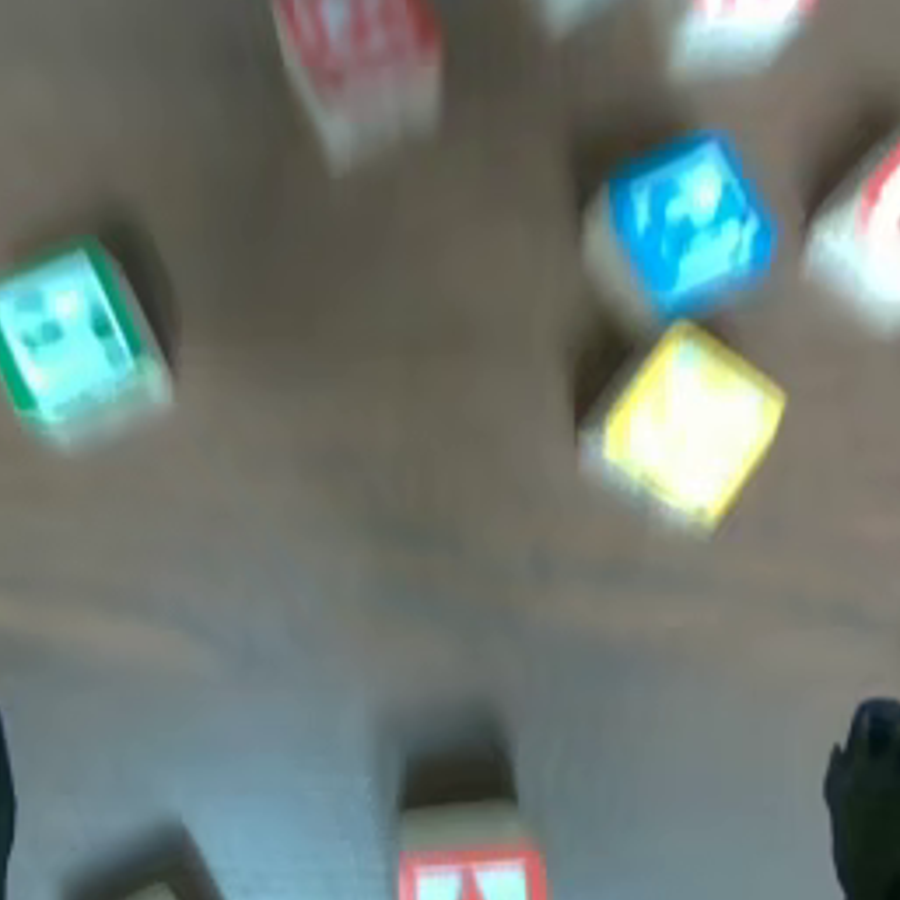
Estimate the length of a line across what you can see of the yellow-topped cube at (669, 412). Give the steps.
True span ≈ 3.4 cm
Edge pixels: (620, 380), (751, 467)
Span in pixels = sqrt((751 - 620)^2 + (467 - 380)^2) = 157 px
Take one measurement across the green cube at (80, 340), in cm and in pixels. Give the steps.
True span ≈ 3.2 cm
Edge pixels: (2, 376), (143, 313)
Span in pixels = sqrt((143 - 2)^2 + (376 - 313)^2) = 154 px
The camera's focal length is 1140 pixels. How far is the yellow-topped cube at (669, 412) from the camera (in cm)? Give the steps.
Depth = focal length * true span / span in pixels = 1140 * 3.4 / 157 = 24.7 cm
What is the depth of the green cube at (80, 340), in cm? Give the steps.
Depth = focal length * true span / span in pixels = 1140 * 3.2 / 154 = 23.7 cm
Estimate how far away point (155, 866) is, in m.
0.257
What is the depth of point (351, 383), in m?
0.274
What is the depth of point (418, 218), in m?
0.280
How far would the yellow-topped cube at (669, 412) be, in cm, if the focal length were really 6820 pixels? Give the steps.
Depth = focal length * true span / span in pixels = 6820 * 3.4 / 157 = 147.7 cm
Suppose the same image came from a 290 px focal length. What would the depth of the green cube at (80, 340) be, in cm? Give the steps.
Depth = focal length * true span / span in pixels = 290 * 3.2 / 154 = 6.0 cm
